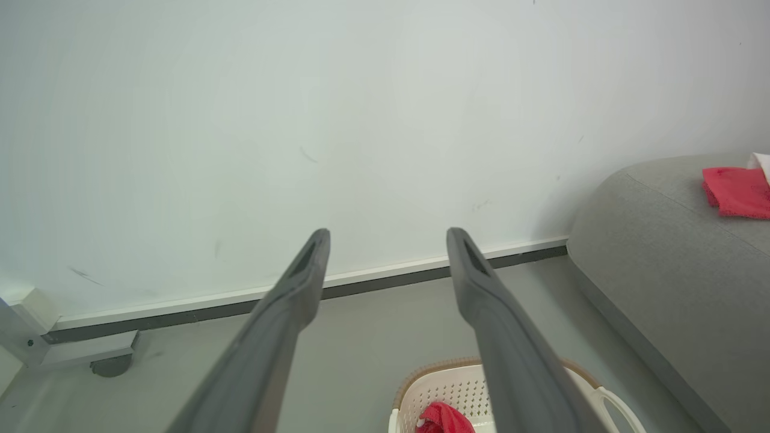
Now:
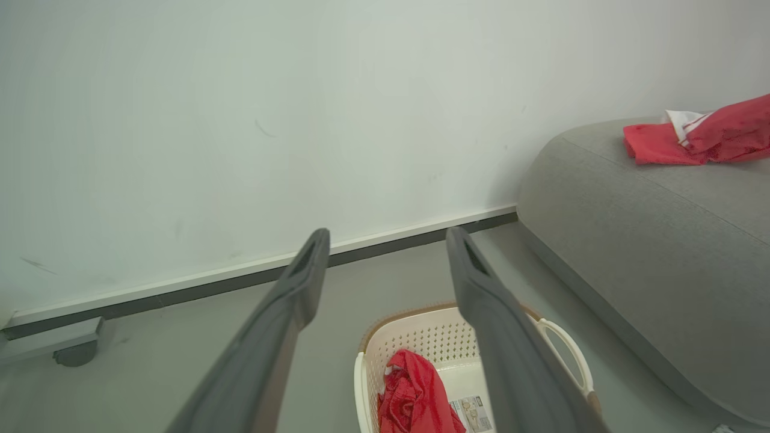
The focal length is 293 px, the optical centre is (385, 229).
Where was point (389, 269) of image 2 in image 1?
[424, 300]
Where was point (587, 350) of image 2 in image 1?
[642, 416]
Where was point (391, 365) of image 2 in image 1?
[424, 418]
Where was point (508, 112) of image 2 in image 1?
[565, 142]
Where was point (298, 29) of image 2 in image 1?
[349, 55]
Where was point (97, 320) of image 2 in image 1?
[134, 334]
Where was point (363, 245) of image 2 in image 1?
[398, 273]
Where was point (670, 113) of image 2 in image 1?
[759, 157]
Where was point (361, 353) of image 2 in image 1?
[395, 410]
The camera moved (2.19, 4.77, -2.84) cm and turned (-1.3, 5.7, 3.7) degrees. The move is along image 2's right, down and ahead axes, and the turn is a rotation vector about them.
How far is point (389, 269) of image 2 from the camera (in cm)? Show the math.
In image 1: (424, 300)
Lens distortion: small
Without the rotation = (424, 300) rotated by (1.3, -5.7, -3.7) degrees = (399, 291)
Parallax in y = 291 - 269 = 22 px
Pixels from centre = 291 - 229 = 62 px
Depth = (focal length * move down - pixels from centre * move ahead) / parallax = (293 * 4.77 - 62 * (-2.84)) / 22 = (1397.61 - (-176.08)) / 22 = 1573.69 / 22 = 71.5 cm
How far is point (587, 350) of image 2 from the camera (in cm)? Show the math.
In image 1: (642, 416)
Lens distortion: too large to triangulate
Estimated depth ~ 54.9 cm
